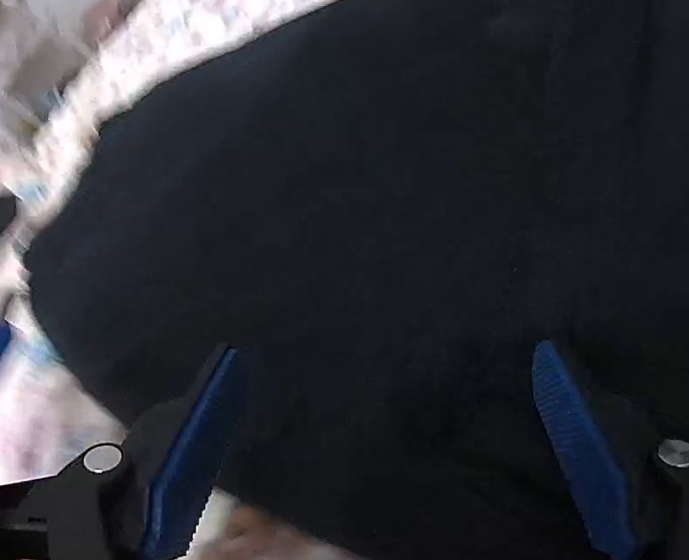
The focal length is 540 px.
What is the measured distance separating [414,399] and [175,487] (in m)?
0.068

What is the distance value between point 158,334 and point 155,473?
0.140 metres

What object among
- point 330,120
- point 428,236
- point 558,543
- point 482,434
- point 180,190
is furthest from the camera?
point 180,190

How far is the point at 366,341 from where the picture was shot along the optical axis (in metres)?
0.148

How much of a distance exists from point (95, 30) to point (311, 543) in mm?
2294

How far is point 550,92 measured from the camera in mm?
139

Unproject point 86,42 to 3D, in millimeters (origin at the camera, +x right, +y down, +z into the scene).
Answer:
(-1111, -951, 1901)

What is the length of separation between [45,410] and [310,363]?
0.197 m

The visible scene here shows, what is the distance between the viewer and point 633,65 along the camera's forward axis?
12.1cm

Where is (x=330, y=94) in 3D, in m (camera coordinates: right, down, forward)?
(-0.006, -0.075, 0.208)

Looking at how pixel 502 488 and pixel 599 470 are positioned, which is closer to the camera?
pixel 599 470

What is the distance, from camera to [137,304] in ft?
0.755

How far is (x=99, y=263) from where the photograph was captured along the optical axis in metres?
0.279

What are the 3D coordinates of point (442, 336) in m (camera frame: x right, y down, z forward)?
(0.024, 0.015, 0.133)

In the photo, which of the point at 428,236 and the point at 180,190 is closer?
the point at 428,236

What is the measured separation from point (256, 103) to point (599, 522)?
8.93 inches

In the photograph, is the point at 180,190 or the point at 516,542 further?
the point at 180,190

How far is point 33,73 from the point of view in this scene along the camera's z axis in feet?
5.725

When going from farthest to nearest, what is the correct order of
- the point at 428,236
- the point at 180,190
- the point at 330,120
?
the point at 180,190, the point at 330,120, the point at 428,236

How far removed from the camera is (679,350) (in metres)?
0.094

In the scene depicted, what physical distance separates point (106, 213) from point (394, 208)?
21.9cm

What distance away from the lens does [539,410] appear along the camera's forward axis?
0.104 m

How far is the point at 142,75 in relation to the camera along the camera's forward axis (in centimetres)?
52.5
